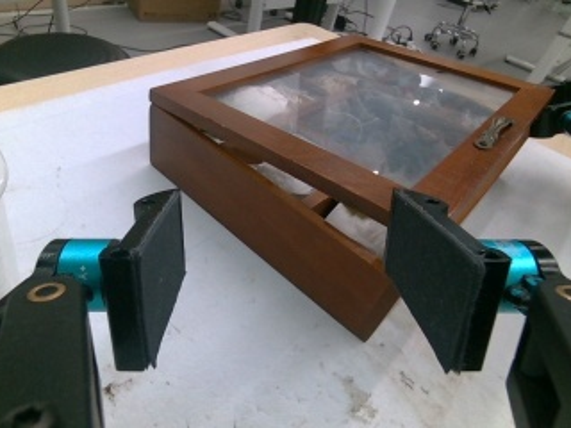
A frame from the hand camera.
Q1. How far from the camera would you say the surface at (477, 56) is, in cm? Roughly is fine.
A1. About 298 cm.

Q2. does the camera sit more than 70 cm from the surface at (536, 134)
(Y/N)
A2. N.

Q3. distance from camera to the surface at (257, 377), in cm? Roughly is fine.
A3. It's roughly 19 cm from the lens.

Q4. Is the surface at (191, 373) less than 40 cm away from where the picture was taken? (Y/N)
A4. Y.

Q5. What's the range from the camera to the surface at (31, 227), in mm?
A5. Estimated at 218 mm.

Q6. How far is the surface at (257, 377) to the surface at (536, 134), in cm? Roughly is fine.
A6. Roughly 29 cm.

